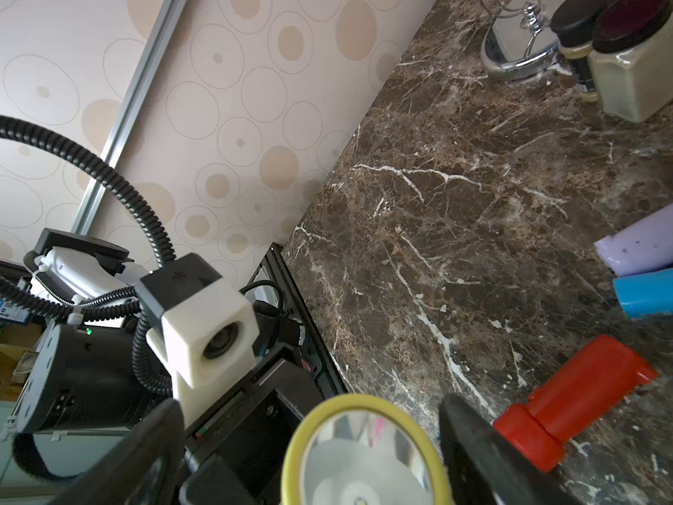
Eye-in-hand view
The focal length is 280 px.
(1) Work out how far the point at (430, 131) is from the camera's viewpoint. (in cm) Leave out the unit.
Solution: 50.8
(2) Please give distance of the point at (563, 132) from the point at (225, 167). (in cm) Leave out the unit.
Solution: 60.5
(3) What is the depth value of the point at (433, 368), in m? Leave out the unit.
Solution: 0.368
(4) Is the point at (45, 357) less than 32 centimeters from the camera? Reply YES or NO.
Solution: YES
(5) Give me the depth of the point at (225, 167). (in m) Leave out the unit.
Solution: 0.647
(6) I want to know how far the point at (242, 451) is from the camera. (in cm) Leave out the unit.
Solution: 14.6
